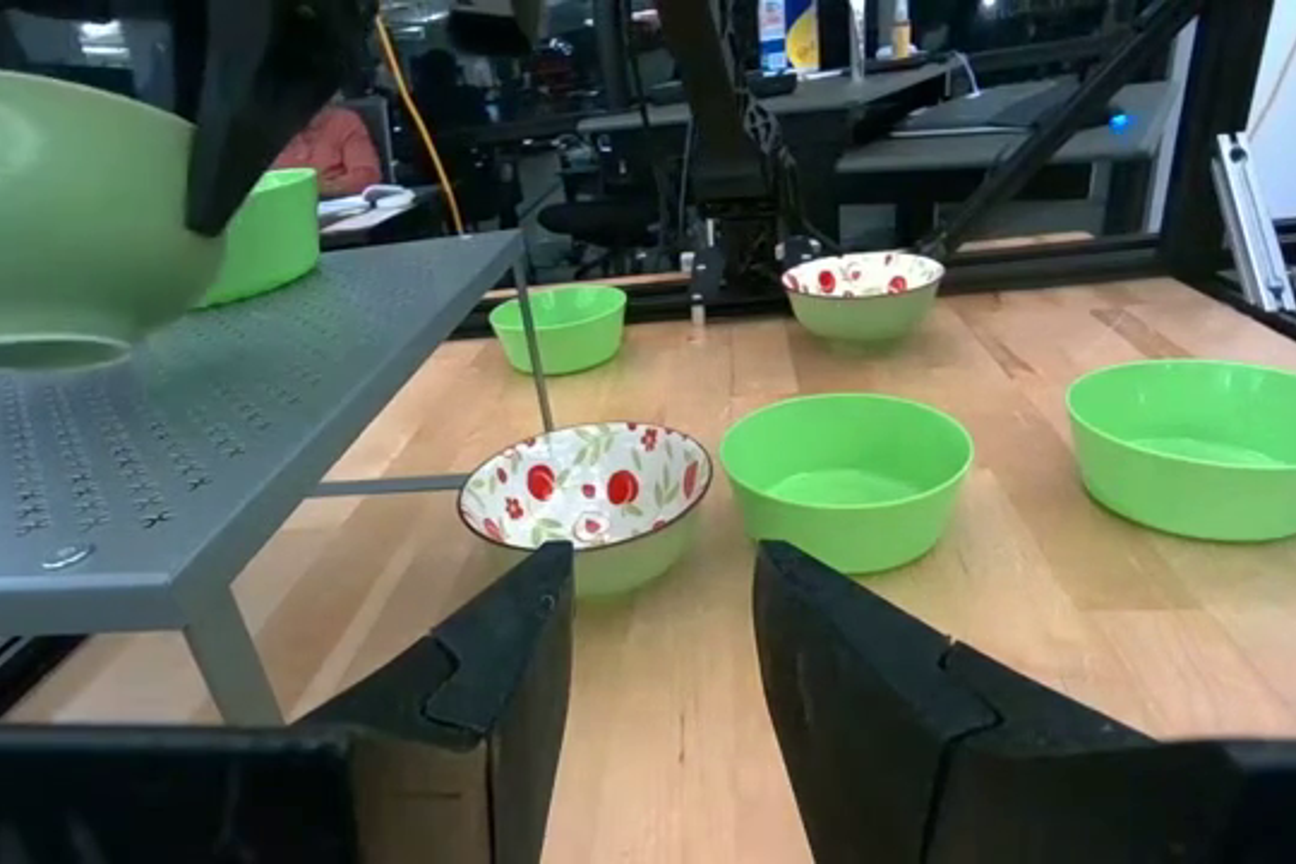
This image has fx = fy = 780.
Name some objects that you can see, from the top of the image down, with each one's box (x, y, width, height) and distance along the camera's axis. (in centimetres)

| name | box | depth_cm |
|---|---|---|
| floral patterned bowl | [782, 252, 161, 91] | 55.8 |
| green plastic bowl | [490, 286, 136, 88] | 63.8 |
| green plastic bowl | [720, 394, 252, 180] | 43.2 |
| floral patterned bowl | [458, 422, 255, 176] | 42.1 |

